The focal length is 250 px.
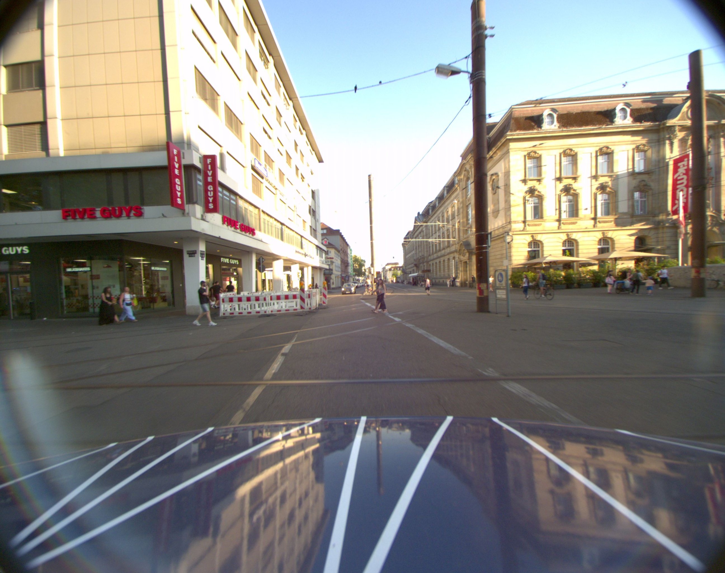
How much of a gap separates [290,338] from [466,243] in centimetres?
3492

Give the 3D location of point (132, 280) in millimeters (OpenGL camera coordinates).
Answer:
(-23262, 900, -25569)

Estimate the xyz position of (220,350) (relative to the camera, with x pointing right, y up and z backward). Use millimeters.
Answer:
(-3699, -1571, -6585)

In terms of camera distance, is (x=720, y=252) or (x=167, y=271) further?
(x=720, y=252)

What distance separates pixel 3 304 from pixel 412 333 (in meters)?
23.3

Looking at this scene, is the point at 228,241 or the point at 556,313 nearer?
the point at 556,313

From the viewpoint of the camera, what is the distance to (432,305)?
15225 millimetres

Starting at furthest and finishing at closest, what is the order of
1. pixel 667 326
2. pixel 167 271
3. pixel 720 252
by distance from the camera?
pixel 720 252 > pixel 167 271 > pixel 667 326

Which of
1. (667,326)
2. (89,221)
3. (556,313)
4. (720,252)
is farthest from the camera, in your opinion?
(720,252)

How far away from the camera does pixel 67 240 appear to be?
12.3m

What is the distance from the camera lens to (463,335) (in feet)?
23.7

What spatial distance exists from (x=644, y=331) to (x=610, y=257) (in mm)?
28261

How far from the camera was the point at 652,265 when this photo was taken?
22.4 meters

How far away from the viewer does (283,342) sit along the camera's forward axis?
7.14 metres

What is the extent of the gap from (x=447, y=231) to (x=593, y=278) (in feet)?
98.7

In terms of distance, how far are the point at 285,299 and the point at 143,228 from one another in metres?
6.85

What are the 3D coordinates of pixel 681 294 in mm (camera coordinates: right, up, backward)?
(19655, -311, -15756)

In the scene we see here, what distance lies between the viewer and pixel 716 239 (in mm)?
27084

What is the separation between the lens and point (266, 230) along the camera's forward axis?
67.7 ft

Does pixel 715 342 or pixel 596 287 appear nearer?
pixel 715 342

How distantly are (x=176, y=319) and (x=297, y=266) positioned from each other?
18896mm

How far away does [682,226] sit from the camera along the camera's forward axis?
87.9ft

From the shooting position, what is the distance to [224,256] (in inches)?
841
